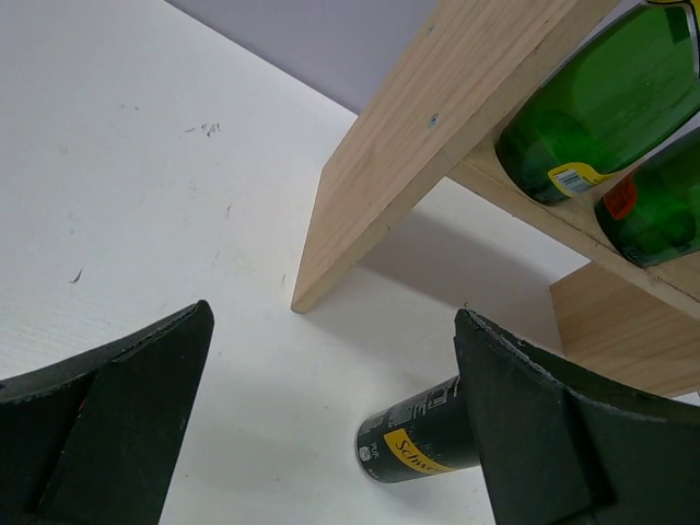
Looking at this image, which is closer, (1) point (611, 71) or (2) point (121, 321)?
(1) point (611, 71)

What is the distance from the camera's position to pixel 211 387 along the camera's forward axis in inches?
12.51

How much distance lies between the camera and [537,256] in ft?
2.145

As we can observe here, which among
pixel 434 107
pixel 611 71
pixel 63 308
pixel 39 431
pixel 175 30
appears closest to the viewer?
pixel 39 431

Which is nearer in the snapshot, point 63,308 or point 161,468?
point 161,468

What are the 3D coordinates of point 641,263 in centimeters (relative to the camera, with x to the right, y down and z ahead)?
(20.2, -0.2, 29.1)

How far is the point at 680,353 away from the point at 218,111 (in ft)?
1.821

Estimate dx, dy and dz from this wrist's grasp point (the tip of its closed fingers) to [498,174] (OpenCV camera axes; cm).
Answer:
(9.5, -7.2, 10.6)

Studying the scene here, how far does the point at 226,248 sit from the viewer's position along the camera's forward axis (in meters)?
0.384

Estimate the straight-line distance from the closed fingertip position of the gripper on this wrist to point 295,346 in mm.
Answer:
231

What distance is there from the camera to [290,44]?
1.788 feet

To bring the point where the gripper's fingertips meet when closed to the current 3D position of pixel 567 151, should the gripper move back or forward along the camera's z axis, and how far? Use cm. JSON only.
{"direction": "forward", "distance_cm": 8.3}

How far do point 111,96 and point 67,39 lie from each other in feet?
0.249

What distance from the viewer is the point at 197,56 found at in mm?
494

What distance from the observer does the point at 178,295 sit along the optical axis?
1.115 feet

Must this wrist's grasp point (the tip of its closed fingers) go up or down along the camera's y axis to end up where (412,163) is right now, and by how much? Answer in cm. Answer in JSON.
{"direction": "up", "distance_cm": 8.0}

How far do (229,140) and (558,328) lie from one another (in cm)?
48.8

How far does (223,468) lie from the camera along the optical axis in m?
0.295

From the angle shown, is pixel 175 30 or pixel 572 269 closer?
pixel 175 30

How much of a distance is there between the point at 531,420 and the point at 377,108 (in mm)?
348

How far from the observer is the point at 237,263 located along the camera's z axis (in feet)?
1.254

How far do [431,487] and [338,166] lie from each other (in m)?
0.310

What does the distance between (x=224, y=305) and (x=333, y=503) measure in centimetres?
17.6

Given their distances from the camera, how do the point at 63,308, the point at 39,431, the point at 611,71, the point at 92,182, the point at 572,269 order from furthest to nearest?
the point at 572,269 > the point at 92,182 > the point at 63,308 > the point at 611,71 > the point at 39,431

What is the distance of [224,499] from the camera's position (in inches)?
11.25

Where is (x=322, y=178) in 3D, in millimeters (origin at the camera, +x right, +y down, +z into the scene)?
(-29, -97, 482)

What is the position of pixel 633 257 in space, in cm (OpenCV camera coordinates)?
(19.4, -0.5, 28.9)
